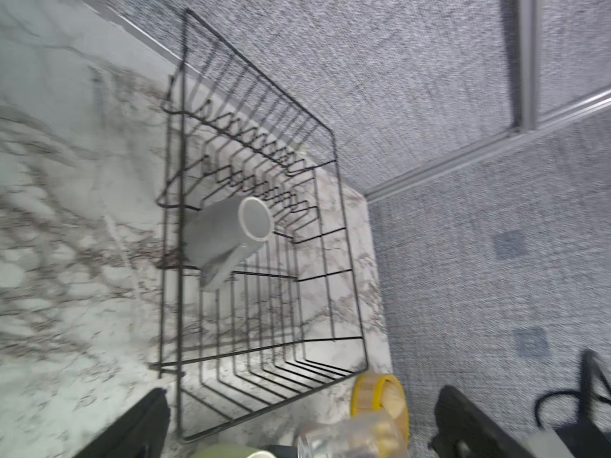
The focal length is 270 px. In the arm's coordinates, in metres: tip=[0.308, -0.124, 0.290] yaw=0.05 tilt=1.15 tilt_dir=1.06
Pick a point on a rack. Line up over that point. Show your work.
Rack: pixel (260, 342)
Going straight down, the gripper lands at: (74, 384)
Offset right in the image ≈ 0.232 m
Offset up in the image ≈ 0.052 m
Image right, in the arm's axes = (cos(yaw), sin(yaw)) = (cos(0.05), sin(0.05)) = (0.999, 0.050)
Image up, in the arm's axes = (-sin(yaw), cos(yaw)) = (-0.050, 0.999)
Move = offset right × image right + offset up × image up = 0.232 × (0.999, 0.050) + 0.052 × (-0.050, 0.999) = (0.229, 0.064) m
Target = tip + move = (0.308, -0.124) + (0.229, 0.064) = (0.537, -0.060) m
Length of the move = √(0.229² + 0.064²) = 0.238 m
Lined up to begin with (within 0.02 m)? 0.238 ≥ 0.02, so no
